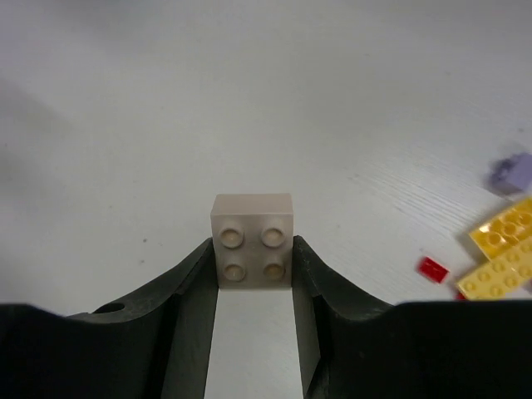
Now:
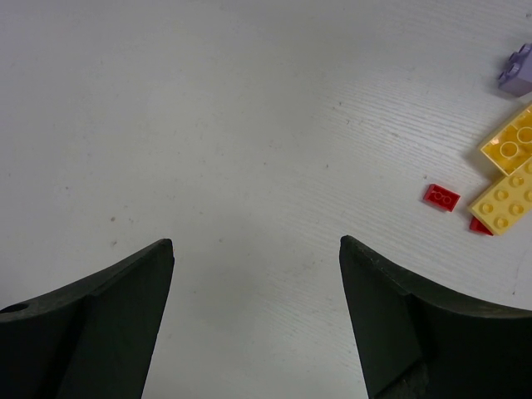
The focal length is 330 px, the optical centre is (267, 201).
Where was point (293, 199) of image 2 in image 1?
hidden
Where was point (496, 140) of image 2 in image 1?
[485, 229]
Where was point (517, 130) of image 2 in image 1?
[502, 223]
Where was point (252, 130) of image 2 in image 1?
[278, 185]
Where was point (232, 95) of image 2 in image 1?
[266, 153]
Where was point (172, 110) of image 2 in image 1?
[213, 157]
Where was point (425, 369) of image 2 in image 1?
on the gripper
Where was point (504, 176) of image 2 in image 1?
[487, 261]
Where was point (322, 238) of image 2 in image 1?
hidden
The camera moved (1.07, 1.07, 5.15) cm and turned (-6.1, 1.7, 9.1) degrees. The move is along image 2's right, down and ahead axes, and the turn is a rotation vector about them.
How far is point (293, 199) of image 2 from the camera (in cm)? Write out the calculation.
Same point in image 1: hidden, so can't triangulate
Estimated depth ≈ 31.9 cm
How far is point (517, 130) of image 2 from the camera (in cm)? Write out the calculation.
Same point in image 1: (502, 223)
Lens distortion: small
Without the rotation = (502, 223) rotated by (6.1, -1.7, -9.1) degrees = (486, 152)
Shift in x = 486 - 517 = -31 px
Pixels from centre = 486 - 267 = 219 px
Depth = (focal length × move right - pixels from centre × move ahead) / shift = (330 × 1.07 - 219 × 5.15) / (-31) = (353.1 - 1127.85) / (-31) = -774.75 / (-31) = 25.0 cm
